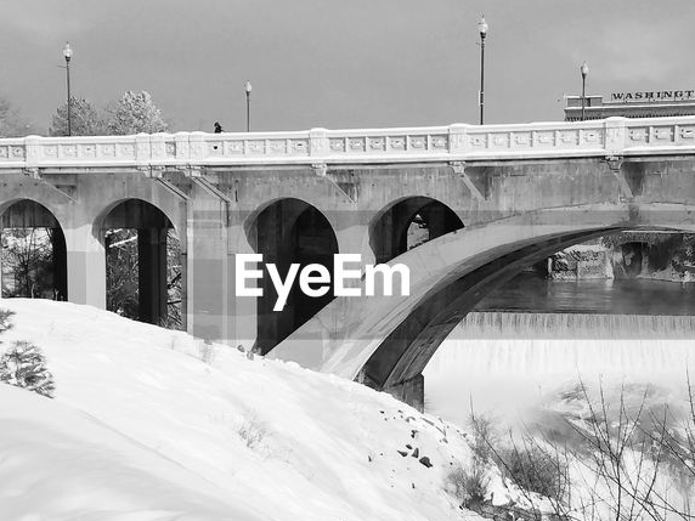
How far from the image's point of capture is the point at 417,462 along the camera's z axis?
65.6 ft

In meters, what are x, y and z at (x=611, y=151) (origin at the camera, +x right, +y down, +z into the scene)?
(6.68, -2.76, 22.48)

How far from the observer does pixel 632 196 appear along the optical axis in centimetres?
2288

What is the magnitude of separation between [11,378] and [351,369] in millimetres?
13248

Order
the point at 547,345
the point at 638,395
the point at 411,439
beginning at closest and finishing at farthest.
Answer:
the point at 411,439
the point at 638,395
the point at 547,345

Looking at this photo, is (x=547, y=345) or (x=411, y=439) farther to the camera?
(x=547, y=345)

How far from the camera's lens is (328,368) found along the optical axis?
87.3 feet

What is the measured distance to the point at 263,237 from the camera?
29.3 m

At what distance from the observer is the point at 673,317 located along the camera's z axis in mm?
56670

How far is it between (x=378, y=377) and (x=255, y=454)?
14.8m

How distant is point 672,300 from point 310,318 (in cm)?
4535

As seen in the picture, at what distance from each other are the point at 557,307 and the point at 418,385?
31027mm

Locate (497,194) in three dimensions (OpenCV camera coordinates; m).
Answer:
(4.10, -1.78, 24.44)

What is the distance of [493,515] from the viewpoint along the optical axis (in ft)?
61.5

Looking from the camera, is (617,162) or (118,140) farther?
(118,140)

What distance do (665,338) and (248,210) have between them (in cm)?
3584

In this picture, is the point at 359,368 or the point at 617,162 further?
the point at 359,368

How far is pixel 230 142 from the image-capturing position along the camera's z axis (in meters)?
27.2

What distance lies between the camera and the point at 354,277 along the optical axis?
26249 millimetres

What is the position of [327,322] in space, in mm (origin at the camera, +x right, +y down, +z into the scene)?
(-551, 1824, 26784)

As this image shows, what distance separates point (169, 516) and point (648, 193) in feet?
62.9

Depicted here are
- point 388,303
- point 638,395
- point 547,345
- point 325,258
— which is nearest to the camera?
point 388,303

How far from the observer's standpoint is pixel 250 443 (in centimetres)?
1608
